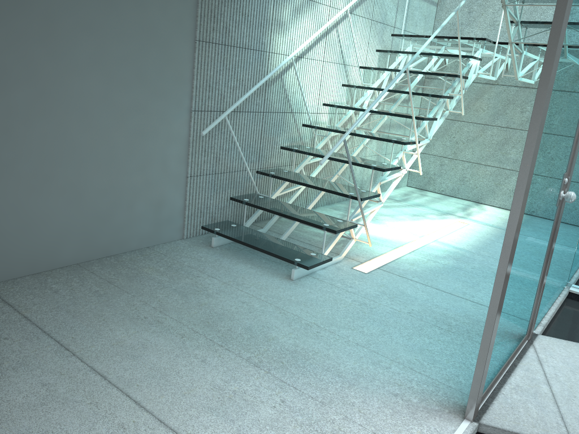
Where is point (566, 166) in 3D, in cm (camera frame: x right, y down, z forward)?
(115, -14, 208)

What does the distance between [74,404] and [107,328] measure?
479mm

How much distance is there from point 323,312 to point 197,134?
4.46 feet

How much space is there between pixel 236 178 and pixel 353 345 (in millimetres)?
1639

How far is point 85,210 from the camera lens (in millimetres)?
2596

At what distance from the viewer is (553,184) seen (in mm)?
1932

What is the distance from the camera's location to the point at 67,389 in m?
1.64

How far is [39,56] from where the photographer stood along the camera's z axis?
2237 millimetres

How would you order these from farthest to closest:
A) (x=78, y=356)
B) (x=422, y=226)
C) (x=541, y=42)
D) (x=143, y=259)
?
(x=541, y=42) → (x=422, y=226) → (x=143, y=259) → (x=78, y=356)

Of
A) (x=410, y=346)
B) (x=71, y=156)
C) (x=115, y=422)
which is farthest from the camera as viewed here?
(x=71, y=156)

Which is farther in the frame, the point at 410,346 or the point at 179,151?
the point at 179,151

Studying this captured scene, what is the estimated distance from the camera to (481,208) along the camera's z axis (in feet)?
16.5

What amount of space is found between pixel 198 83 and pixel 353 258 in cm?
143

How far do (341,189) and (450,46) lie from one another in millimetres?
2440

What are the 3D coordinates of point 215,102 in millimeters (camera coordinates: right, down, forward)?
(-459, -604, 3116)

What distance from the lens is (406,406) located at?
69.0 inches

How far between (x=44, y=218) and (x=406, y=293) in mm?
1894

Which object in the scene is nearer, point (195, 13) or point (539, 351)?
point (539, 351)

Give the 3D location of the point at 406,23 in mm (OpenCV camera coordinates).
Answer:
(1130, -1697, 4825)

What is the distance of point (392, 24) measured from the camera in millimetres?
4626

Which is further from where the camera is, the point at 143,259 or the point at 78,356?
the point at 143,259

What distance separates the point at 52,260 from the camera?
2.52m

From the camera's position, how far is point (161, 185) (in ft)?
9.68
